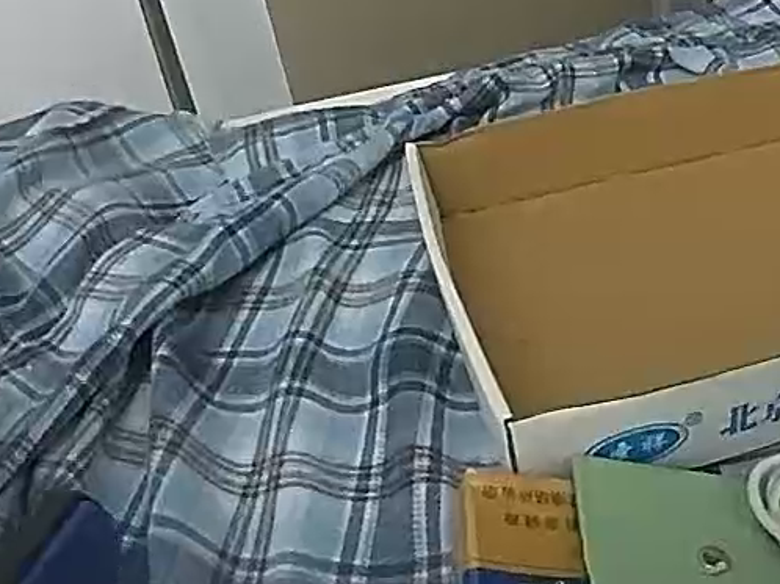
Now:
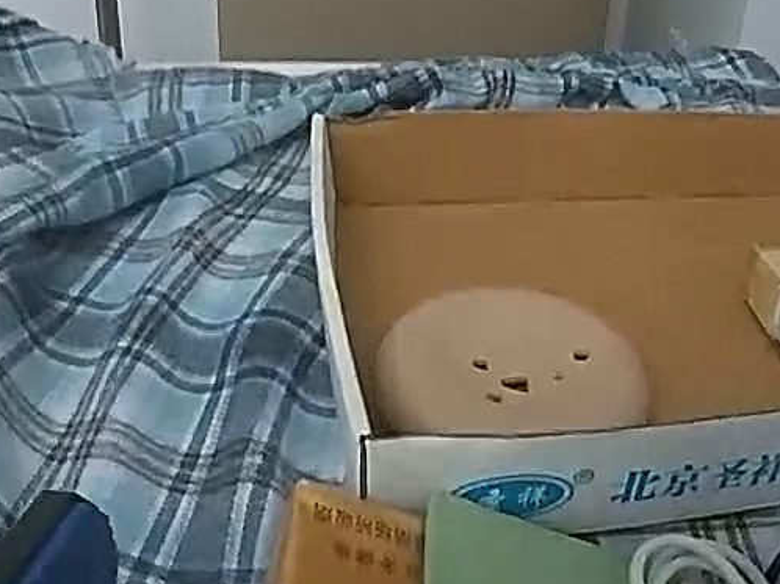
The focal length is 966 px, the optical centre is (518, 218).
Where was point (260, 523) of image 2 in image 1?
[440, 514]
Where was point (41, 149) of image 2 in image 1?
[162, 225]
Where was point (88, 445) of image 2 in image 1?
[275, 478]
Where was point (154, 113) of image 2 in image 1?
[255, 168]
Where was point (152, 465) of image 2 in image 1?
[333, 483]
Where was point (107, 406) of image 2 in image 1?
[283, 441]
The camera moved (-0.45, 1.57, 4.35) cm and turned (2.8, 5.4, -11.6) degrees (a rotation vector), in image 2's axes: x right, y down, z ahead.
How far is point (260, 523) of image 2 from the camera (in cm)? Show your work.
Match in image 1: (440, 514)
Lens distortion: too large to triangulate
Estimated depth ≈ 23.3 cm
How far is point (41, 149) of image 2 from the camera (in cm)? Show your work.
Match in image 1: (162, 225)
Lens distortion: too large to triangulate
Estimated depth ≈ 38.2 cm
